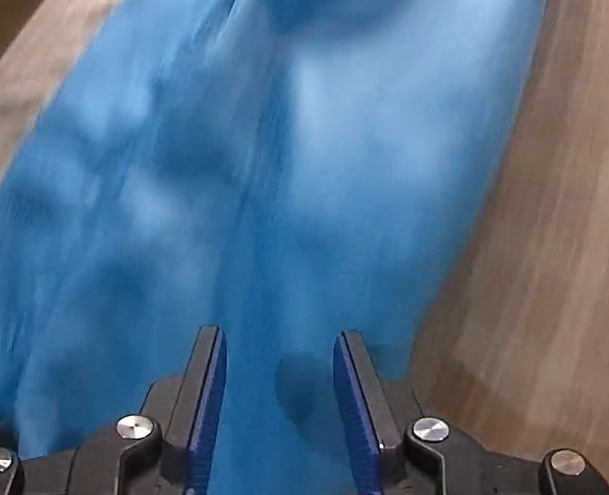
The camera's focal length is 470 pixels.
Determine the distance from the surface at column 204, row 234 to the surface at column 51, row 151. I need it in cm. Answer: Roughly 13.5 centimetres
I need to know which of the surface at column 570, row 60 and the surface at column 195, row 21 is farther from the camera. Answer: The surface at column 195, row 21
camera distance: the surface at column 51, row 151 less than the surface at column 215, row 268? Answer: No
Quick check: how far is the surface at column 135, row 269 from the surface at column 215, row 268 (cm)? Answer: Roughly 4.1 centimetres
Would you say the surface at column 204, row 234 sits under 7.7 centimetres away from the camera? Answer: No
depth from camera for the surface at column 135, row 269
I need it in cm. Answer: Roughly 19.3 centimetres
